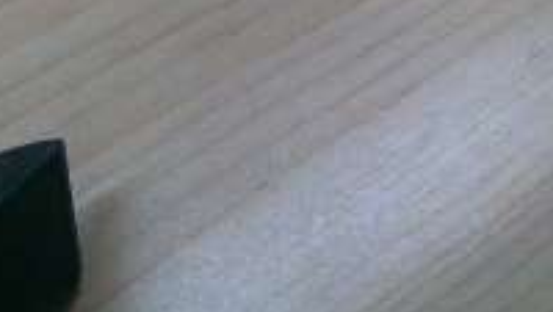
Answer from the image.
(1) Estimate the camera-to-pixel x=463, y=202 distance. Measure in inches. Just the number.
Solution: 4.7
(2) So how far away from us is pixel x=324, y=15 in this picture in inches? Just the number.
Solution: 5.4
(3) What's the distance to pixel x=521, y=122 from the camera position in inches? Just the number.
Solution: 4.9
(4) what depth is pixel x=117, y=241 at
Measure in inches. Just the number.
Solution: 4.6
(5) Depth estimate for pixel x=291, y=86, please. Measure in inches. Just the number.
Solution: 5.1
